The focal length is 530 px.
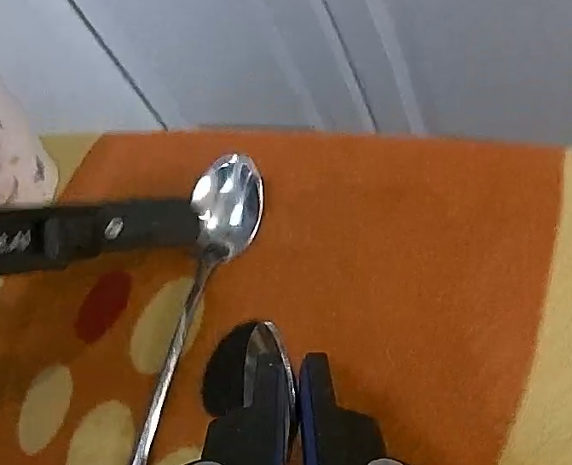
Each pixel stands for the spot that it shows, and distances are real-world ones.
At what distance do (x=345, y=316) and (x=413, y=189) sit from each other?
0.054m

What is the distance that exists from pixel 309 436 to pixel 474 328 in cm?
7.6

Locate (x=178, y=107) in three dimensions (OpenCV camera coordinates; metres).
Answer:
(-0.194, -0.226, 0.923)

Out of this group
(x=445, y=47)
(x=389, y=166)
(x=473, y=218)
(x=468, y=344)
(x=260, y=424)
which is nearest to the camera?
(x=260, y=424)

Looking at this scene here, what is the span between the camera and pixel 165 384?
0.582 ft

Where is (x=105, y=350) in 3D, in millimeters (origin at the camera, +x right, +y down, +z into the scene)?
(-73, 48, 202)

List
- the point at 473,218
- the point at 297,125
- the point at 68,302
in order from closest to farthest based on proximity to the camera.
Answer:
the point at 473,218 → the point at 68,302 → the point at 297,125

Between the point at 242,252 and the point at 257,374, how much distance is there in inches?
3.73

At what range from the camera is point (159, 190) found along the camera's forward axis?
0.250 meters

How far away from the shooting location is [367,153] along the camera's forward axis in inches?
8.15

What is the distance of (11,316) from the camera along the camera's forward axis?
243 millimetres

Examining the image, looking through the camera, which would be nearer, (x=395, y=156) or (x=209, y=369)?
(x=209, y=369)

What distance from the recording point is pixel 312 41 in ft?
2.119

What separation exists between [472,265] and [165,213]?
10.6 centimetres

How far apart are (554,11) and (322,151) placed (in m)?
0.388

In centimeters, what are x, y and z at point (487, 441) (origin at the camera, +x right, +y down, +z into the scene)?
(5.4, 5.6, 12.5)

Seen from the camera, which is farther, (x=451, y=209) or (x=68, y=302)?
(x=68, y=302)

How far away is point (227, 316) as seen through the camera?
187mm

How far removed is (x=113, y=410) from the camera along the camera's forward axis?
182mm

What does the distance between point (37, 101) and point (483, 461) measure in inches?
32.74

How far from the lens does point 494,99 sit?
0.586m

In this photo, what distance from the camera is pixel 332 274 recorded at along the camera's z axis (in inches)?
7.09
